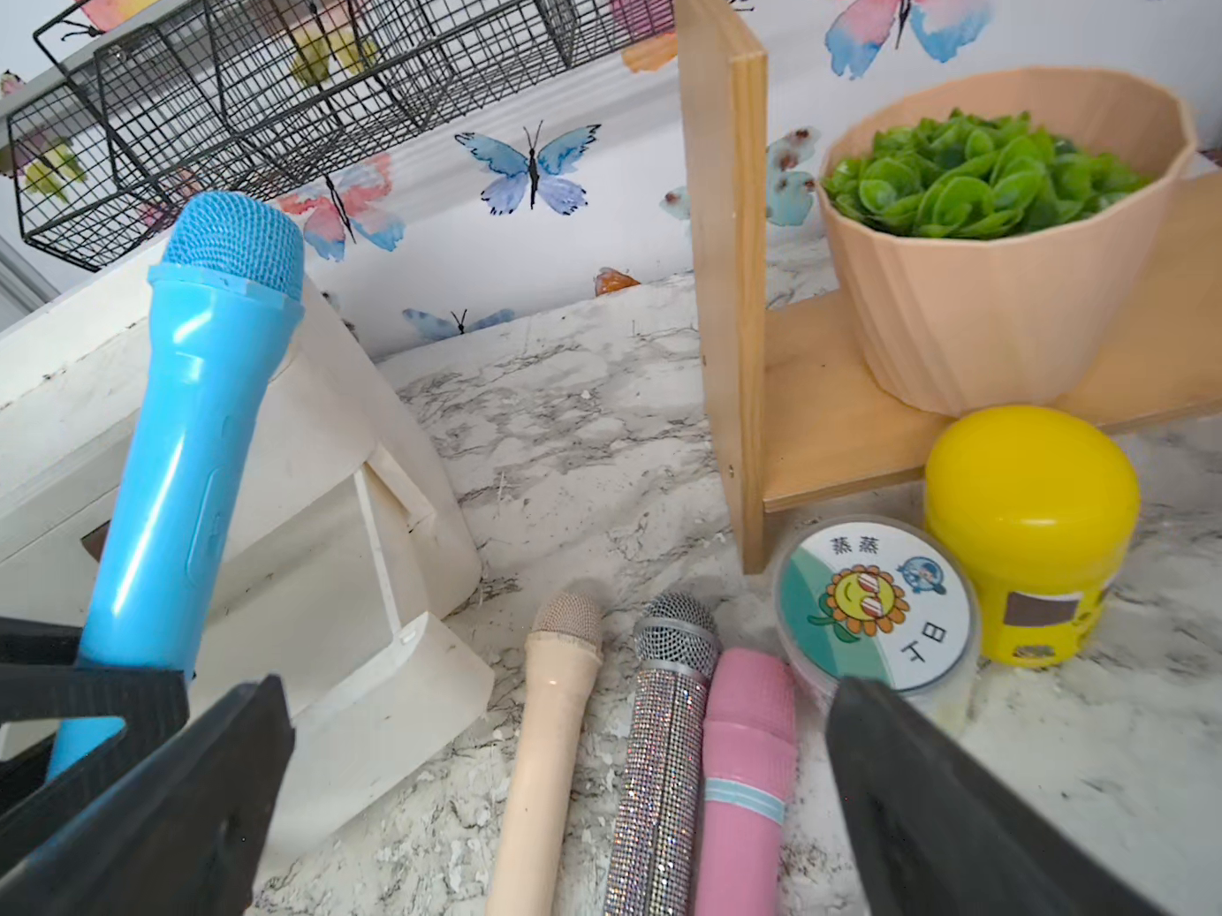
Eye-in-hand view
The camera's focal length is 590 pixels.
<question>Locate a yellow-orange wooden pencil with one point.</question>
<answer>Not in this picture</answer>
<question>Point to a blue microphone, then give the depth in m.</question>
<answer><190, 452>, 0.190 meters</answer>
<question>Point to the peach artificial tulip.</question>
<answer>Not visible</answer>
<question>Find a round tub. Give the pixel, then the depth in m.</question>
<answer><876, 600>, 0.271 meters</answer>
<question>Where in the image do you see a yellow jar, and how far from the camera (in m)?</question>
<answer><1029, 525>, 0.242 meters</answer>
